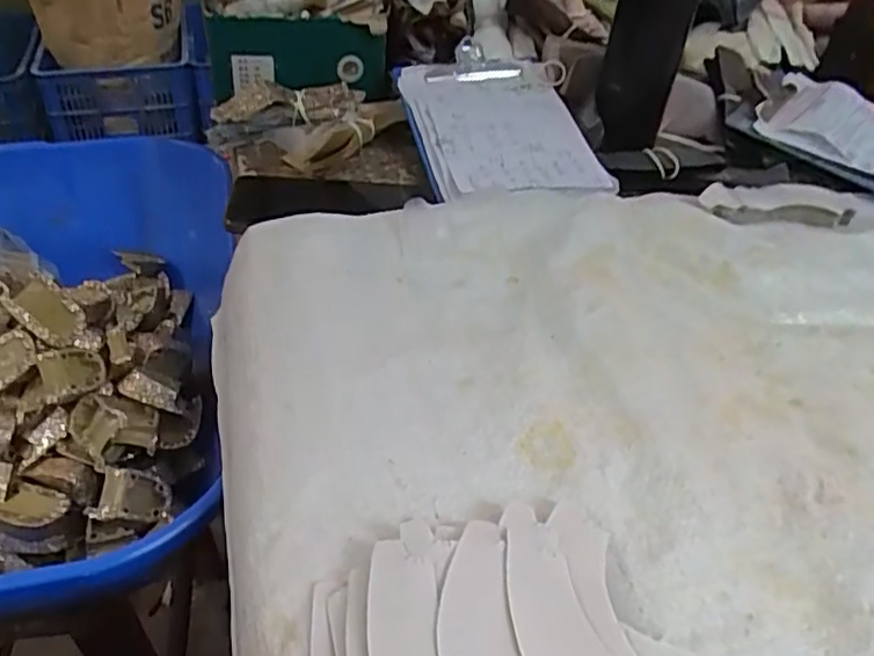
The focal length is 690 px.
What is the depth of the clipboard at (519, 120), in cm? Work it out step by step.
Edges: (394, 73), (618, 188)
True span ≈ 23.0 cm
Span in the image = √((618 - 394)² + (188 - 73)²) = 252 px
Depth = focal length · true span / span in the image = 690 · 23.0 / 252 = 63.0 cm
